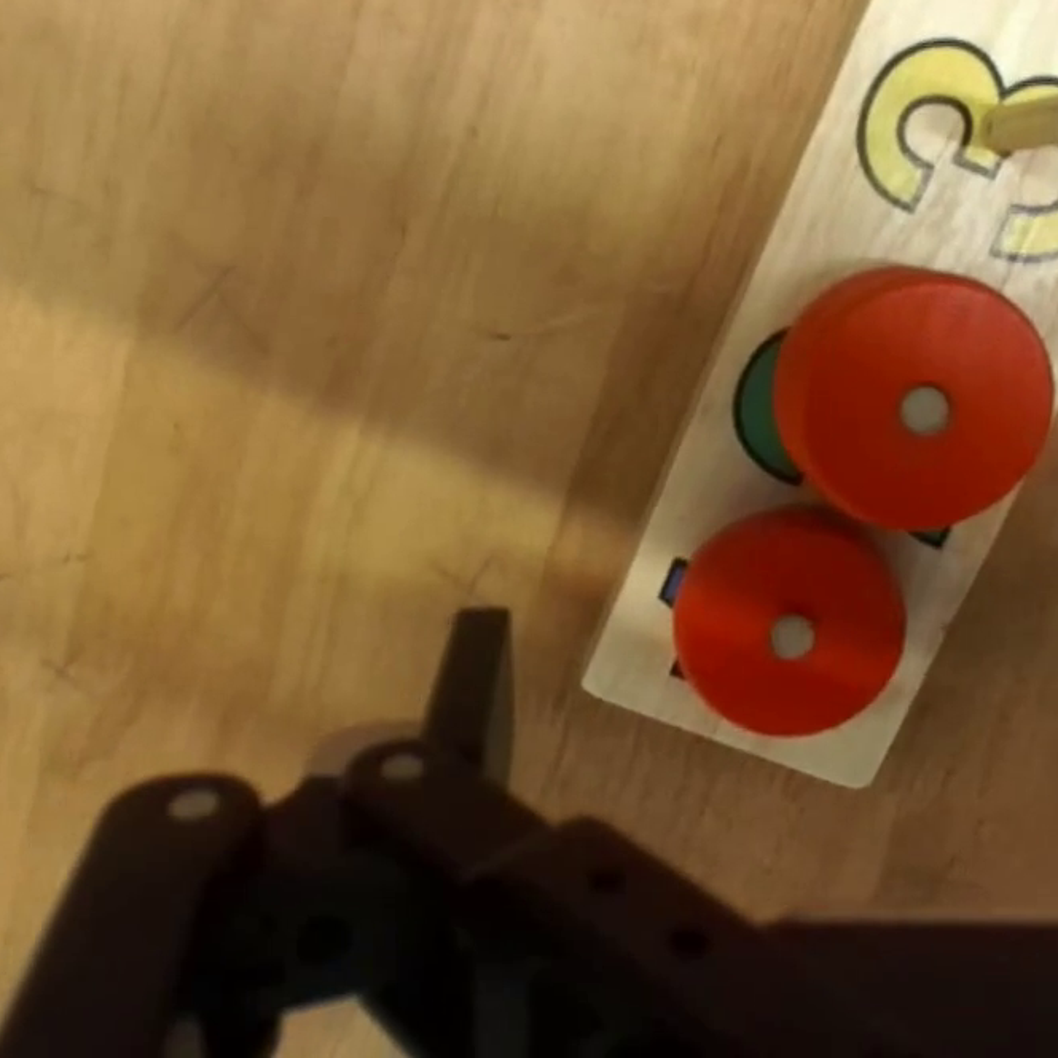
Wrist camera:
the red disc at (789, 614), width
Approximately 35 millimeters.
